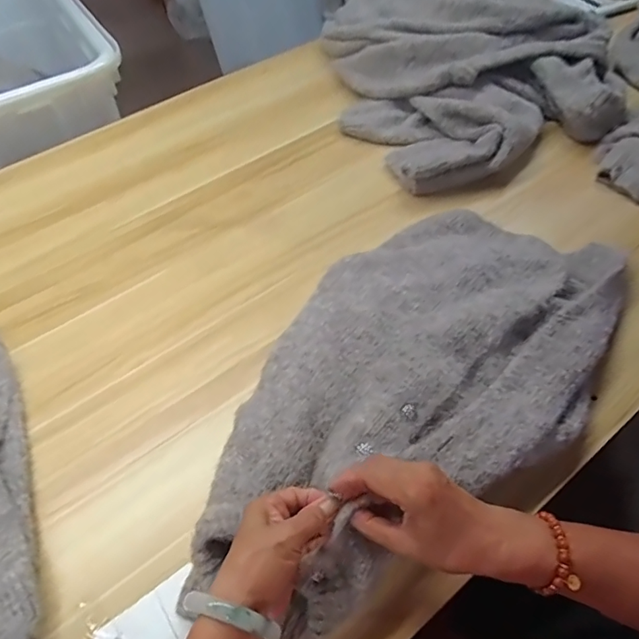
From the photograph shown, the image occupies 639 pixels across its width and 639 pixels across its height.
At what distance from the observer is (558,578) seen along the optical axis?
352 millimetres

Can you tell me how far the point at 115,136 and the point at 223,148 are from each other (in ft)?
0.65

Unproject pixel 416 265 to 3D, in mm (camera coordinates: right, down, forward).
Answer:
(113, -62, 575)

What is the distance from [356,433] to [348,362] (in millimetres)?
78

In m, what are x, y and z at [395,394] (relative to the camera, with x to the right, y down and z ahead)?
(0.074, 0.073, 0.477)

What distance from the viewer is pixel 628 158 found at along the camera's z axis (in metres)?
0.74

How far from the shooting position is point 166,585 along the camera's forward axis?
0.45 m

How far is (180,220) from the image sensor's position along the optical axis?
80.5 cm

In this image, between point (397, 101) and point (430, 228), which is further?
point (397, 101)

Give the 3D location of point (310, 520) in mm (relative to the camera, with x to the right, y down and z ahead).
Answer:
(-7, 155, 373)

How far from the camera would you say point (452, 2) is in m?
0.84

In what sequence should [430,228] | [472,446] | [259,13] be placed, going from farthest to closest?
[259,13], [430,228], [472,446]

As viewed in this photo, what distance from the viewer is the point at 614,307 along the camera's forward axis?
1.912ft

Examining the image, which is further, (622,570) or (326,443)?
(326,443)

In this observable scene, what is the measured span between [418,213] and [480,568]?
1.756ft

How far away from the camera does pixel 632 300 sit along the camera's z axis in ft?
2.02

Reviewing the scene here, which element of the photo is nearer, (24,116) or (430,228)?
(430,228)

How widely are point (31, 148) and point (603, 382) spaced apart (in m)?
1.04

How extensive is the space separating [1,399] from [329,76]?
2.650 feet

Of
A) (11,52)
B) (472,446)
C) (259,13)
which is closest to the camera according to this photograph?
(472,446)

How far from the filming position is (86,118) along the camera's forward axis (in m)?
0.98

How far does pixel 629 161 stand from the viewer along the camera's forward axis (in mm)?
741

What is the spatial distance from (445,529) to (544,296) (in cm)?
32.0
